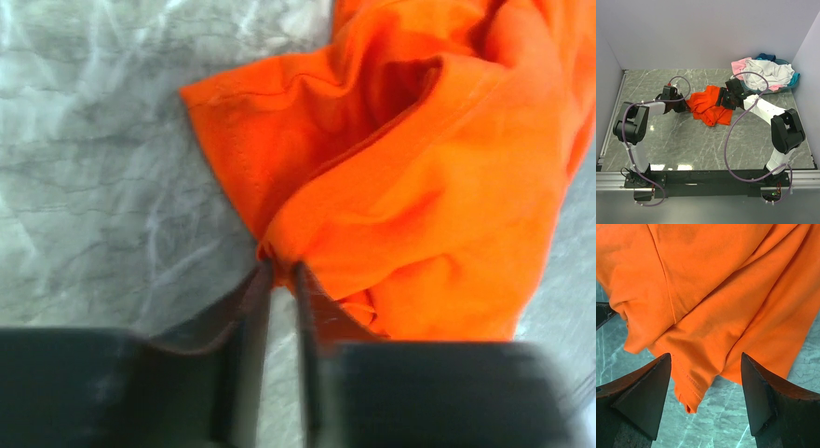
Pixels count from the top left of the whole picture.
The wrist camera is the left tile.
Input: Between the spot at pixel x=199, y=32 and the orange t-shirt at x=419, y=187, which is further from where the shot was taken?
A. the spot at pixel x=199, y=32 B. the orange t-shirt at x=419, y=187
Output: B.
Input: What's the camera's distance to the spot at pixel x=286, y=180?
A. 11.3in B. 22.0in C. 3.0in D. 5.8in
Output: D.
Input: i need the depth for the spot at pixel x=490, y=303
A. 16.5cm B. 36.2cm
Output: A.
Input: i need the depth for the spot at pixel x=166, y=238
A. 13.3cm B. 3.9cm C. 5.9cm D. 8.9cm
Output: A.
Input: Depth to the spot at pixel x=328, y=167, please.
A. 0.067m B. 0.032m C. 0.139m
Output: C.
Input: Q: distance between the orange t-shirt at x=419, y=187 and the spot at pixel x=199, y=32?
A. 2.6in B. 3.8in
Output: B.
